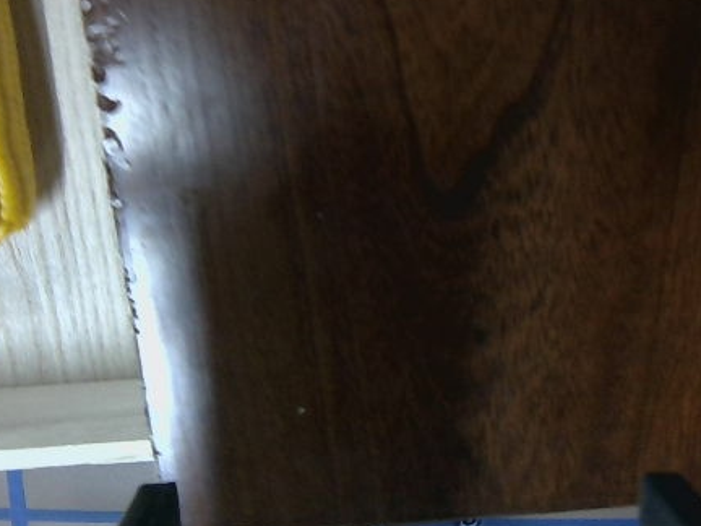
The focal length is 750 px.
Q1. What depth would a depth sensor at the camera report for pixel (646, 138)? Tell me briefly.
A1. Depth: 21.9 cm.

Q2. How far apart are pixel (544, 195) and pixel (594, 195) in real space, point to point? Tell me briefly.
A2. It comes to 1.5 cm.

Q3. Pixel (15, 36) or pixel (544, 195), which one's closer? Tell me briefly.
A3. Pixel (544, 195).

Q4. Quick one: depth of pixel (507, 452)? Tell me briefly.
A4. 25.4 cm from the camera.

